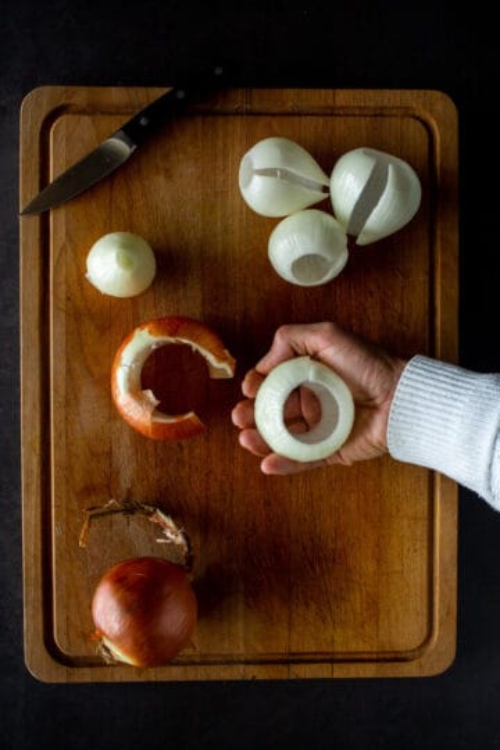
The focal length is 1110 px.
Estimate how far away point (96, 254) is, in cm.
79.6
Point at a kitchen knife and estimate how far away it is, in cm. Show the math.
Pixel: (121, 143)
Edges: (22, 215), (221, 68)
Span in pixels = √((221 - 22)² + (215 - 68)²) = 247 px
True span ≈ 18.0 cm
Depth = focal length × true span / span in pixels = 1110 × 18.0 / 247 = 80.9 cm
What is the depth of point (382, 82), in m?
0.886
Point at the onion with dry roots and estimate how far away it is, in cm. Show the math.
Pixel: (143, 596)
Edges: (143, 667), (145, 504)
Span in pixels = √((145 - 143)² + (667 - 504)²) = 163 px
True span ≈ 11.3 cm
Depth = focal length × true span / span in pixels = 1110 × 11.3 / 163 = 77.0 cm
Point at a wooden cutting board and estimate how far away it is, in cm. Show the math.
Pixel: (221, 274)
Edges: (200, 107), (263, 674)
Span in pixels = √((263 - 200)² + (674 - 107)²) = 570 px
True span ≈ 42.5 cm
Depth = focal length × true span / span in pixels = 1110 × 42.5 / 570 = 82.8 cm
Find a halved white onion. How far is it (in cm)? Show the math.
Pixel: (328, 402)
Edges: (282, 363), (327, 457)
Span in pixels = √((327 - 282)² + (457 - 363)²) = 104 px
True span ≈ 7.3 cm
Depth = focal length × true span / span in pixels = 1110 × 7.3 / 104 = 77.9 cm
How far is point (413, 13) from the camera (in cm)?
89.2
